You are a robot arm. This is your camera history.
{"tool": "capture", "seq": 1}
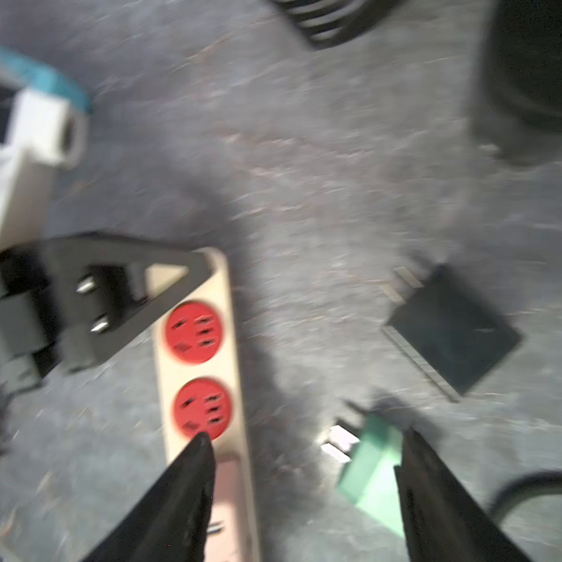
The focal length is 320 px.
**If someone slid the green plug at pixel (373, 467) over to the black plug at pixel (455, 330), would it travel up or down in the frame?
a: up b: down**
a

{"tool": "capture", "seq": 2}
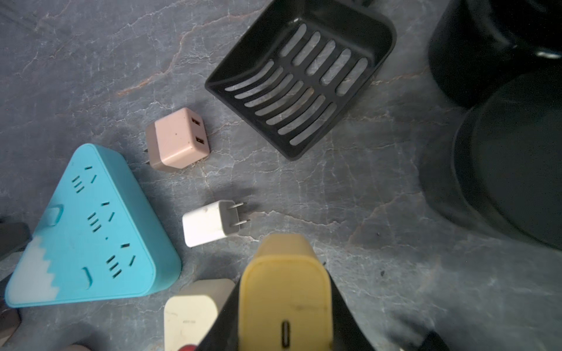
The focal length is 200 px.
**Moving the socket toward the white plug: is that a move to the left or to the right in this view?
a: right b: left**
a

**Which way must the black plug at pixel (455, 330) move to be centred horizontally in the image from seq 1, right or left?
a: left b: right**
a

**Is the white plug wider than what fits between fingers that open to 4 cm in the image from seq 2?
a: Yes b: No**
b

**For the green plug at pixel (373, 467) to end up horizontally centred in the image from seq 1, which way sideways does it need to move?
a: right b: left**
b

